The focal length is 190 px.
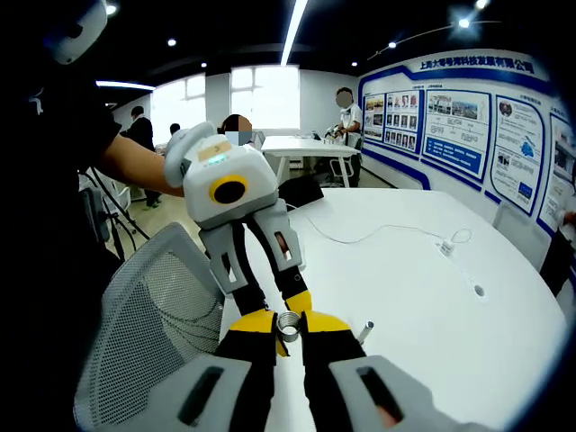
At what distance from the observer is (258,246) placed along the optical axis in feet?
1.573

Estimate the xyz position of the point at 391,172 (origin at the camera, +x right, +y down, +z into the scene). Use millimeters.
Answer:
(1937, -982, 3239)

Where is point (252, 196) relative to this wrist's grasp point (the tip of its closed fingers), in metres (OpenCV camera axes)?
(-0.034, -0.082, 0.020)

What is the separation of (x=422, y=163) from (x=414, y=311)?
288.8 centimetres

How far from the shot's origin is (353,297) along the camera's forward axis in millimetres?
333

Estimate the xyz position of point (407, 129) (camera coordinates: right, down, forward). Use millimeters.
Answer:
(1938, -1568, 2459)

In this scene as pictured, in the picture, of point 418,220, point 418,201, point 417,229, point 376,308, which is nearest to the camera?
point 376,308

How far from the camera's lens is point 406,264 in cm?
40.3

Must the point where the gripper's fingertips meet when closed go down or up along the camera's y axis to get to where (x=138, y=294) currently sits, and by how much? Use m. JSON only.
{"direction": "down", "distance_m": 0.043}

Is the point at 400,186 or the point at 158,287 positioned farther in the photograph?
the point at 400,186

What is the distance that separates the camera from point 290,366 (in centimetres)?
21.8

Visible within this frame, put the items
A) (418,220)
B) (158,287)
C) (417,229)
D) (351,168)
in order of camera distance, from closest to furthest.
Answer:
(158,287), (417,229), (418,220), (351,168)

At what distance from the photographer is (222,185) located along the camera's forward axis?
12.0cm

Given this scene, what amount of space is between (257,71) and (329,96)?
1877 mm

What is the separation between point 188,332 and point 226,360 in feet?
0.929

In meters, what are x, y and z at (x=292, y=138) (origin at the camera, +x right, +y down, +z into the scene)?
(0.013, -1.622, 3.384)

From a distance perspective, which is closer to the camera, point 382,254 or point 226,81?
point 382,254

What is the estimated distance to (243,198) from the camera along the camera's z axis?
0.143m

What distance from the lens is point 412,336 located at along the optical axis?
238 mm

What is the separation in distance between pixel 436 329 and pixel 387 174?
373.3 centimetres

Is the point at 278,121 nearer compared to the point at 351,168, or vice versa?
the point at 351,168

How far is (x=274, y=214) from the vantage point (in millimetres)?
168

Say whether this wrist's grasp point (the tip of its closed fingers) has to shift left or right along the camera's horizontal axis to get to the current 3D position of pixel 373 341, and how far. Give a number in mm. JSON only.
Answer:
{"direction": "right", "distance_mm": 131}

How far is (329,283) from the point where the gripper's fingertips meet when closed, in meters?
0.261

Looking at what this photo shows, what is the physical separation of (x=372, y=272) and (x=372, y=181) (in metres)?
3.749

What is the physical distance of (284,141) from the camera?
9.264 feet

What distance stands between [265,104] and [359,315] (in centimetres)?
475.6
